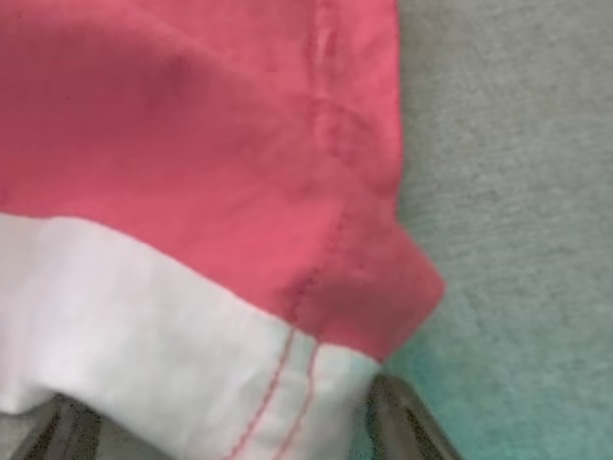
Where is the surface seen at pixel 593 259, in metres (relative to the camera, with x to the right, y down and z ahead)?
(0.049, 0.006, 0.120)

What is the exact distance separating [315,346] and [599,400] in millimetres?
44

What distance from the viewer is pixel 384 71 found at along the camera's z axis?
5.72 inches

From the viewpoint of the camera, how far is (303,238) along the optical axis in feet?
0.333

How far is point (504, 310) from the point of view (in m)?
0.115

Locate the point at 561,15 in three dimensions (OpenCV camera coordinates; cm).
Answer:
(5.6, -4.6, 16.4)

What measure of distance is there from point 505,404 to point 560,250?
0.032 m

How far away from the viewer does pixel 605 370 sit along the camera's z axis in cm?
10.6

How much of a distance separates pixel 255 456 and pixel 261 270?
0.029 m

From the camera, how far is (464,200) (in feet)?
0.430

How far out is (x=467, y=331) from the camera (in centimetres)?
11.3

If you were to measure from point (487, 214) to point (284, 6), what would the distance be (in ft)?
0.212

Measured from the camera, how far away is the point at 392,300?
0.103 meters

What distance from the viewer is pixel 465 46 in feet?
0.525

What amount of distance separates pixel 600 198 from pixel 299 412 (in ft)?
0.232

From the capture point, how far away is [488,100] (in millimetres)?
148

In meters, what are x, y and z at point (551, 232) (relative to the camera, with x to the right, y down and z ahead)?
(0.043, 0.001, 0.125)

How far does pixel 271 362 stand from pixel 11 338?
2.01 inches
